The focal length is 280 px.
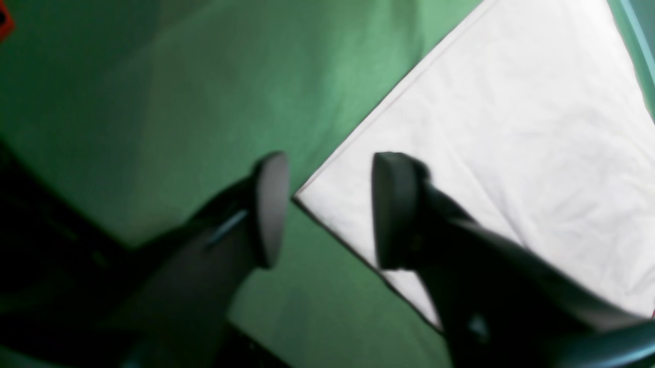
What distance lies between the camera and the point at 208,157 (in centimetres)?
16.8

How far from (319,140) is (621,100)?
1.484 feet

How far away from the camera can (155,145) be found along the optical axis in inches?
6.22

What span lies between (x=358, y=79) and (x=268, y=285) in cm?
16.2

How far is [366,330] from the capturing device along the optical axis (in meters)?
0.20

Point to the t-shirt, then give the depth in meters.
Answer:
[512, 143], 0.279 meters

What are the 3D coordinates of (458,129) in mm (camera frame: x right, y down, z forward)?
(114, -52, 251)

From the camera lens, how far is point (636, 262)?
37.5 cm

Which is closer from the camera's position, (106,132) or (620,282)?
(106,132)

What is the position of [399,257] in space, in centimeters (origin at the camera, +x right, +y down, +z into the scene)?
(2.3, 2.4, 9.5)

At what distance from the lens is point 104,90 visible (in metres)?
0.15

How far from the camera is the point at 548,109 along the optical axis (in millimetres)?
306

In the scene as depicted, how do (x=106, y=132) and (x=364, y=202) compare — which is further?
(x=364, y=202)

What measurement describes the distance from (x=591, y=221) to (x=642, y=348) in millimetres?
394

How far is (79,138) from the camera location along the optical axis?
0.473ft

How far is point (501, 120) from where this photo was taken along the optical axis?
27.4cm

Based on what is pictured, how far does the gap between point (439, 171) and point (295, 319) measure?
0.16 meters
